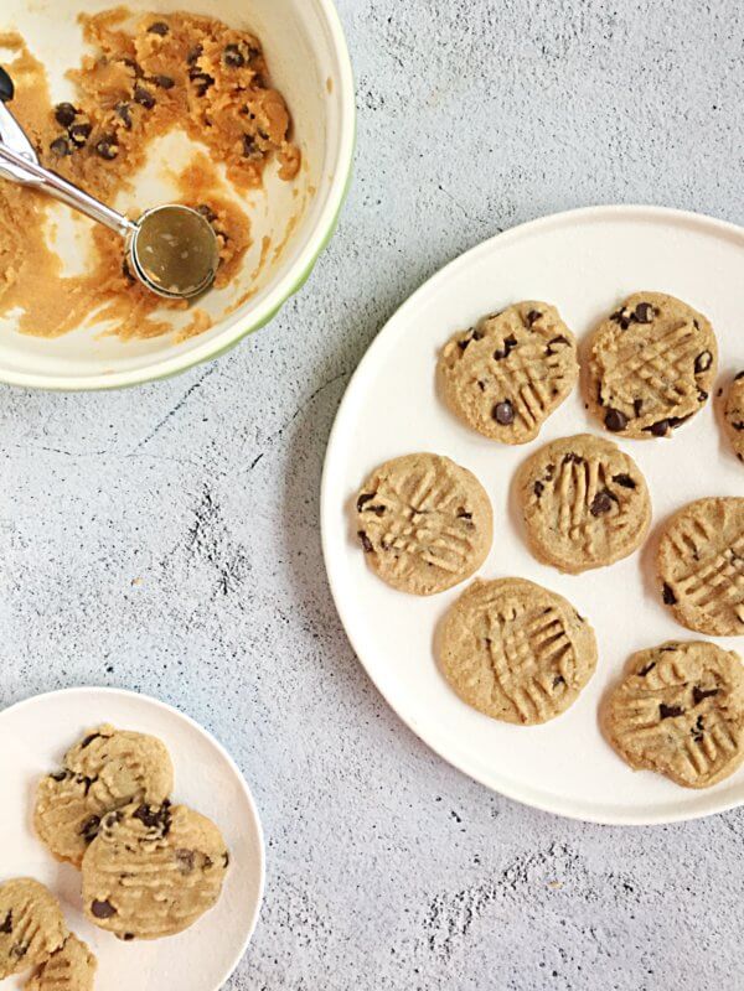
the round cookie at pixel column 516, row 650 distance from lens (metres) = 0.581
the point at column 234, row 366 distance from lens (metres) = 0.590
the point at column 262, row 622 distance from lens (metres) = 0.596
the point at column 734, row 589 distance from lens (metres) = 0.570
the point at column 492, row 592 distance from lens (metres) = 0.580
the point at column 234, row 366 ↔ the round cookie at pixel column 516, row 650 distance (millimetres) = 167
